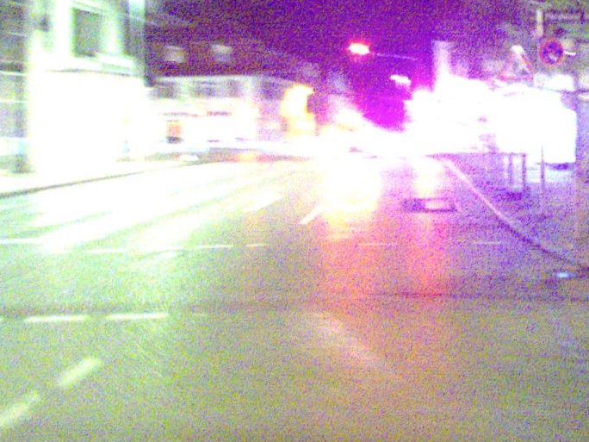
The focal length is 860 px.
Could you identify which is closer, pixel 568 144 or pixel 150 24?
pixel 568 144

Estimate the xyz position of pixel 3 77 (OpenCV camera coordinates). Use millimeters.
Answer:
(-10646, -5254, 33217)

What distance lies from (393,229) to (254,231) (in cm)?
197

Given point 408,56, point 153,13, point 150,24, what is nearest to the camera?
point 153,13

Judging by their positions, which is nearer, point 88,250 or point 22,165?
point 88,250

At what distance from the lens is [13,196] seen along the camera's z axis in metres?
23.5

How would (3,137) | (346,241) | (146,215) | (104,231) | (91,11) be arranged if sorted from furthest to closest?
(91,11) > (3,137) > (146,215) > (104,231) > (346,241)

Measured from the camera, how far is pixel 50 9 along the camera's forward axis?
3470 centimetres

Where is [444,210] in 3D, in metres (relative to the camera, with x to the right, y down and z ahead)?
(2.62, -0.17, 14.80)

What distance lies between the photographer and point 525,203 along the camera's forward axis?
47.4 ft

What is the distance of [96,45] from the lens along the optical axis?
39.3m

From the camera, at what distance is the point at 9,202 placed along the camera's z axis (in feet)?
69.9

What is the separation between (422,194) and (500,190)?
1.96 meters

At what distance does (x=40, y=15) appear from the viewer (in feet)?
110

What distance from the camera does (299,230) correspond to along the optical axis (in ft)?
40.5

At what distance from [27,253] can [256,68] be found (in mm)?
60226

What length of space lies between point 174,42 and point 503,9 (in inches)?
1397

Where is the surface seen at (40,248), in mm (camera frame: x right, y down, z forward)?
(-3312, 315, 12179)

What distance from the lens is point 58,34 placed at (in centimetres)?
3532

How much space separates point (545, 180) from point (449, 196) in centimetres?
333

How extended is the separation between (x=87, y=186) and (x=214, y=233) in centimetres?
1480

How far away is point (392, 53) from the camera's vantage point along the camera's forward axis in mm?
50977

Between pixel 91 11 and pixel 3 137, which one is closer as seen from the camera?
pixel 3 137
